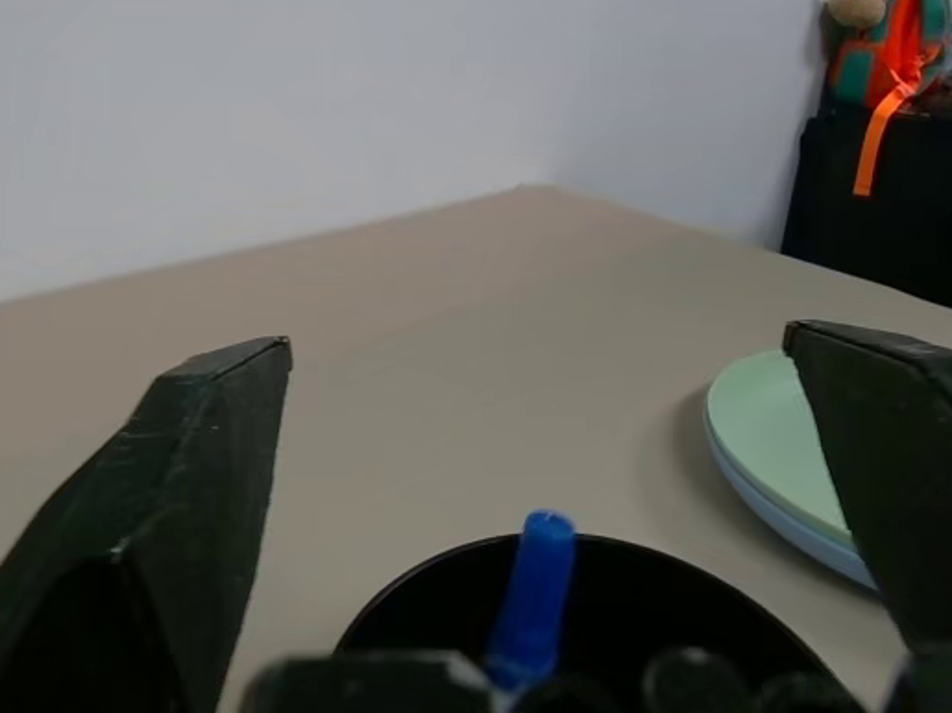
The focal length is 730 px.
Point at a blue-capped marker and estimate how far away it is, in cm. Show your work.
Pixel: (531, 593)
Edge pixels: (504, 596), (564, 607)
Apparent size = sqrt((564 - 504)^2 + (607 - 596)^2) = 61 px
Actual size ≈ 1.6 cm
Depth = focal length * actual size / apparent size = 730 * 1.6 / 61 = 19.1 cm
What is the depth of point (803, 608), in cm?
27.4
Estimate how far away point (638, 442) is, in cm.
37.2
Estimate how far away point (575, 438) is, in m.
0.374
